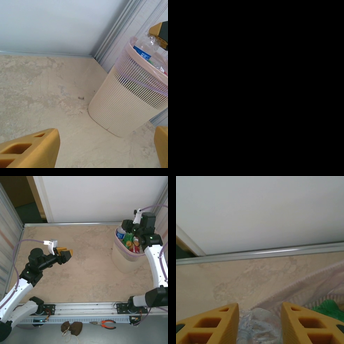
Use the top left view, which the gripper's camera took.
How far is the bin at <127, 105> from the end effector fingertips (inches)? approx. 14.3 in
